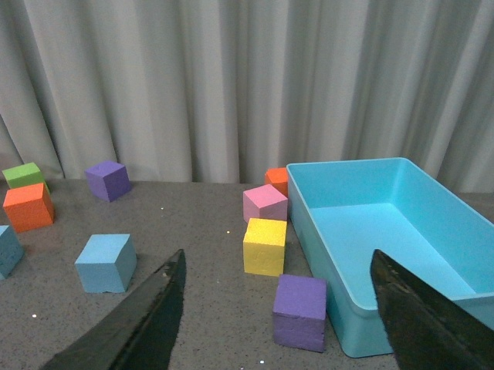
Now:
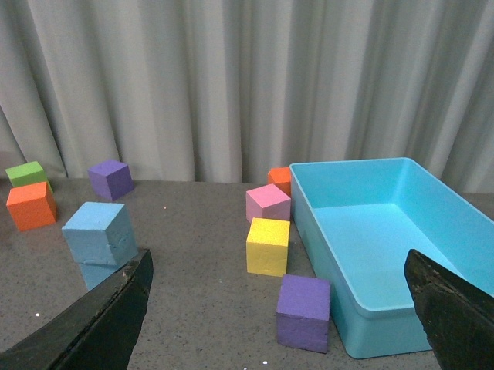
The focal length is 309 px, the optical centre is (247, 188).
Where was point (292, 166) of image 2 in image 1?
[288, 166]
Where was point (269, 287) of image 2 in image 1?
[266, 287]
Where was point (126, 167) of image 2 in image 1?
[124, 168]
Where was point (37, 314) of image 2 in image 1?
[34, 316]
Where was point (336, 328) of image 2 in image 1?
[332, 327]
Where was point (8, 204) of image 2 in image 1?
[5, 205]
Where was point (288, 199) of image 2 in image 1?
[285, 199]
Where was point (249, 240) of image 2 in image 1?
[246, 241]
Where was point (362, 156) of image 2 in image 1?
[359, 155]
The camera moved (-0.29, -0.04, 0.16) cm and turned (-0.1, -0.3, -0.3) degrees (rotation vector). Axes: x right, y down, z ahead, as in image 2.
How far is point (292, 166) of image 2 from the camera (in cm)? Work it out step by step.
Same point in image 1: (288, 166)
Lens distortion: small
Corrected for the turn = (288, 166) rotated by (0.1, 0.3, 0.3) degrees = (290, 166)
Parallax in x = 290 - 292 = -2 px, too small to triangulate
Estimated depth ≈ 56.7 cm
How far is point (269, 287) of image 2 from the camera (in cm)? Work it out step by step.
Same point in image 1: (266, 287)
Lens distortion: small
Corrected for the turn = (266, 287) rotated by (0.1, 0.3, 0.3) degrees = (267, 287)
Parallax in x = 267 - 269 = -2 px, too small to triangulate
Estimated depth ≈ 44.5 cm
